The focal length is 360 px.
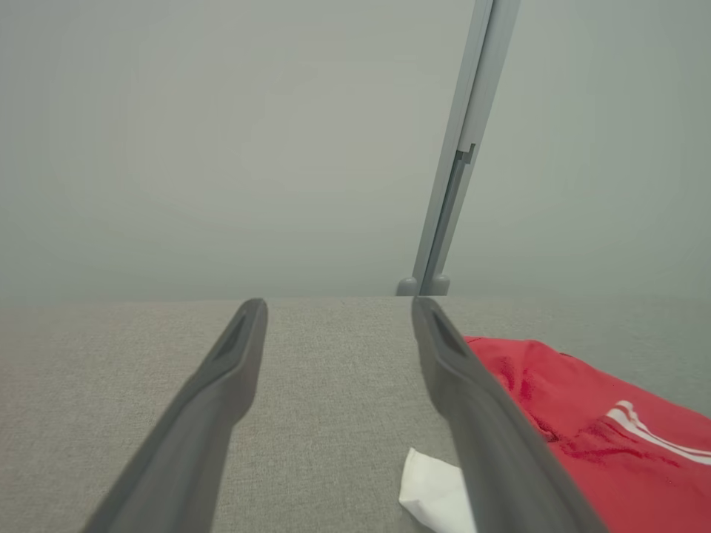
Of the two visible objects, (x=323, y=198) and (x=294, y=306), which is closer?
(x=294, y=306)

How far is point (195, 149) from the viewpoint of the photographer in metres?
0.535

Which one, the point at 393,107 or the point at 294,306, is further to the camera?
the point at 393,107

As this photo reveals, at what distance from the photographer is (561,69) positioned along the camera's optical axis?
615 mm

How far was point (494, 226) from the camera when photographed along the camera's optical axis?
2.416ft

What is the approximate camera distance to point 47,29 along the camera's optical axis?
427 millimetres

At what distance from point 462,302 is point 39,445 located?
397mm

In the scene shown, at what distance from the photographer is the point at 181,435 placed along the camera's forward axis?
61 mm

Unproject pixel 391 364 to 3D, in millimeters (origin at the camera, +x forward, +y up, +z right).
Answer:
(306, -83, 30)

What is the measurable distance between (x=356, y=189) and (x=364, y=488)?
1.617 ft

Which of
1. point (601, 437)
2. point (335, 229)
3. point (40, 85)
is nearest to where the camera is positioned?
point (601, 437)

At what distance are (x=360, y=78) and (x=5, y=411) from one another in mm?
548

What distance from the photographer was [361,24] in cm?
51.4

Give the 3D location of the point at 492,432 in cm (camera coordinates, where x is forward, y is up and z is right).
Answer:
(6.6, -3.0, 2.5)

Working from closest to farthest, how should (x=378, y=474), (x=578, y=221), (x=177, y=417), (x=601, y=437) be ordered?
1. (x=177, y=417)
2. (x=378, y=474)
3. (x=601, y=437)
4. (x=578, y=221)

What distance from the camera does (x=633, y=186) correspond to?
2.479ft

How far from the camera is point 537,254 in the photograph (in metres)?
0.791

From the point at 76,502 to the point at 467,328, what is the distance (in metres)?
0.333

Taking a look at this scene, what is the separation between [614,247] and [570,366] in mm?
687

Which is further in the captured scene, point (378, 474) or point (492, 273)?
point (492, 273)

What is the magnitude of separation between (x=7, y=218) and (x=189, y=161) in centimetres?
28.1

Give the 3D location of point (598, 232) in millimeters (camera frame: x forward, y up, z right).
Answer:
(795, 73, 524)

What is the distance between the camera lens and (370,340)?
1.100 ft
